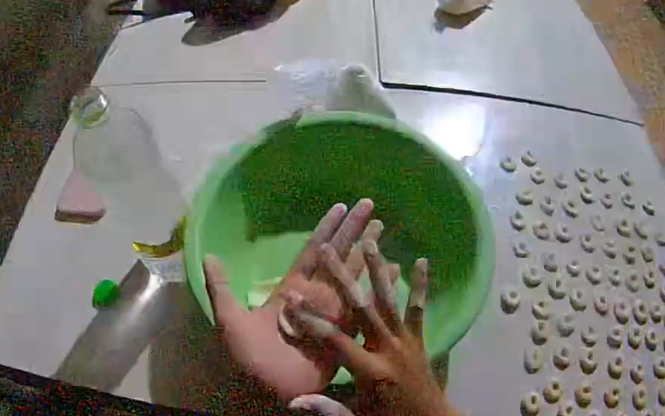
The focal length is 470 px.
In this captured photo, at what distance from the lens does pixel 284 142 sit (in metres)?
0.509

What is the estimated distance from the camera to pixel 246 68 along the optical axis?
71.0 centimetres

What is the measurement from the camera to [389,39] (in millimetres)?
770

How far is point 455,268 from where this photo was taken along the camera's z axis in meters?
0.429

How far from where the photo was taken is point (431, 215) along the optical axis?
46.0 centimetres

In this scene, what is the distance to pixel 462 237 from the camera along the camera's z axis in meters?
0.440

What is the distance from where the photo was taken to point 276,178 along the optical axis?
50.5 centimetres

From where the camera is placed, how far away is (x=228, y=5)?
2.613ft

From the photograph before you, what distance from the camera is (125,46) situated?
788 mm

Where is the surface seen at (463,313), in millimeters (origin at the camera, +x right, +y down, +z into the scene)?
(123, 92, 409)

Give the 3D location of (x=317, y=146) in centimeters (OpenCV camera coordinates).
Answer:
(-1.6, -6.7, 50.3)
